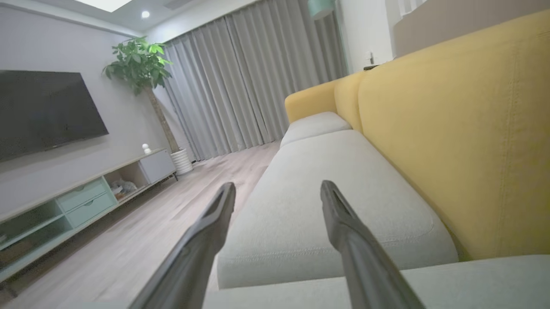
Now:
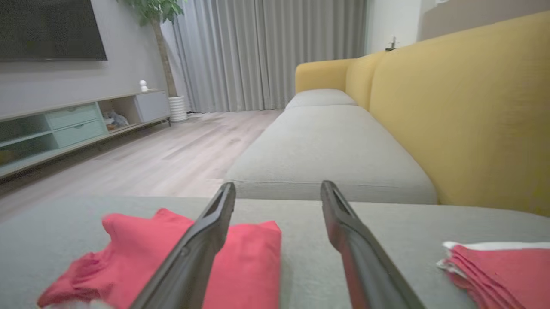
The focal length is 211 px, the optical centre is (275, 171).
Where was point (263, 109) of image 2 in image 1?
[262, 143]
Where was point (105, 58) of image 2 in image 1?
[106, 132]
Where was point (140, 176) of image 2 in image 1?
[151, 243]
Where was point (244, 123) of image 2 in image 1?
[246, 162]
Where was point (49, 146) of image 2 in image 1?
[63, 229]
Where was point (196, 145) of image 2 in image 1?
[202, 196]
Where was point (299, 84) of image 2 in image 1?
[291, 115]
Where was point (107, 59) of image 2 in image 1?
[108, 133]
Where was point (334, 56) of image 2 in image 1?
[319, 79]
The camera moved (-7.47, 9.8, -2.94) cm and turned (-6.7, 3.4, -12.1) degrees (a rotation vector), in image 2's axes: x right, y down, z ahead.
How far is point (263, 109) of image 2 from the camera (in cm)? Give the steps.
Same point in image 1: (262, 143)
Lens distortion: small
Without the rotation = (262, 143) rotated by (6.7, -3.4, 12.1) degrees = (258, 114)
Disparity in x = 258 - 263 = -5 px, too small to triangulate
Depth by eye: about 364.8 cm
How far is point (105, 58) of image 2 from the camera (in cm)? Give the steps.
Same point in image 1: (106, 132)
Lens distortion: too large to triangulate
Depth by eye: about 219.4 cm
